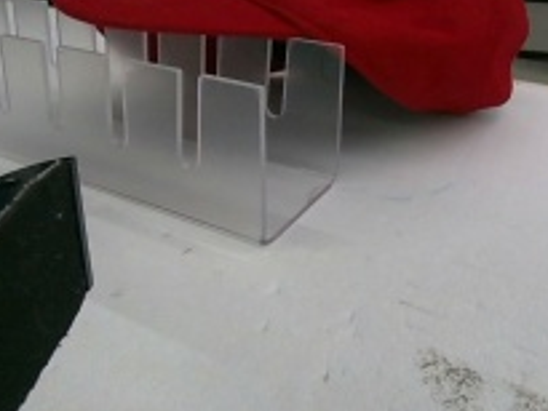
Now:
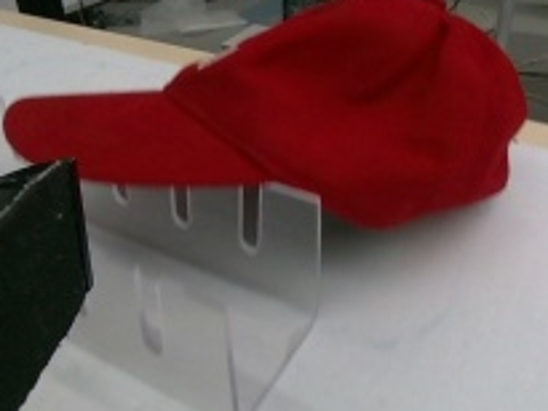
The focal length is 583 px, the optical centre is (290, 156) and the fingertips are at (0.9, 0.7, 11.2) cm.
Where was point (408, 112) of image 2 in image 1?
[421, 4]
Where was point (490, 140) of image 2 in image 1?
[496, 30]
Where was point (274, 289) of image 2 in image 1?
[294, 161]
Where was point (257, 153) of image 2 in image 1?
[286, 10]
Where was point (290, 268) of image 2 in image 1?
[311, 140]
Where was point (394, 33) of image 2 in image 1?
out of view
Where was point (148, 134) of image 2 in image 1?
[185, 1]
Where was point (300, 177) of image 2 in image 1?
[326, 30]
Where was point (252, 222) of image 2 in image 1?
[275, 97]
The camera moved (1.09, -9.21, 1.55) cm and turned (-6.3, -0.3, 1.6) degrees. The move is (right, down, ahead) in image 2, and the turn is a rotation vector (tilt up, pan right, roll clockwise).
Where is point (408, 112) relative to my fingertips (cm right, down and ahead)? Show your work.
In image 1: (421, 4)
Lens distortion: small
Corrected for the turn = (421, 4) rotated by (6.3, 0.3, -1.6) degrees = (424, -71)
Shift in y = -71 - 112 = -183 px
Pixels from centre = -71 - 156 = -227 px
Depth = (focal length * move down - pixels from centre * move ahead) / shift = (583 * (-9.21) - (-227) * 1.55) / (-183) = (-5369.43 - (-351.85)) / (-183) = -5017.58 / (-183) = 27.4 cm
Right of the camera = (x - centre x) * depth / focal length = (408 - 290) * 27.4 / 583 = 5.5 cm
Down from the camera = (y - centre y) * depth / focal length = (112 - 156) * 27.4 / 583 = -2.1 cm
From the fingertips = (right, down, depth) - fingertips = (5.5, -2.1, 27.4) - (0.9, 0.7, 11.2) = (4.6, -2.8, 16.2) cm
Between the fingers? no
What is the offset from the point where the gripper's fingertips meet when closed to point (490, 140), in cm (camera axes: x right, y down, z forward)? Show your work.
In image 1: (496, 30)
Lens distortion: small
Corrected for the turn = (496, 30) rotated by (6.3, 0.3, -1.6) degrees = (501, -45)
Shift in y = -45 - 140 = -185 px
Pixels from centre = -45 - 156 = -201 px
Depth = (focal length * move down - pixels from centre * move ahead) / shift = (583 * (-9.21) - (-201) * 1.55) / (-185) = (-5369.43 - (-311.55)) / (-185) = -5057.88 / (-185) = 27.3 cm
Right of the camera = (x - centre x) * depth / focal length = (490 - 290) * 27.3 / 583 = 9.4 cm
Down from the camera = (y - centre y) * depth / focal length = (140 - 156) * 27.3 / 583 = -0.7 cm
From the fingertips = (right, down, depth) - fingertips = (9.4, -0.7, 27.3) - (0.9, 0.7, 11.2) = (8.5, -1.4, 16.1) cm
Between the fingers? no
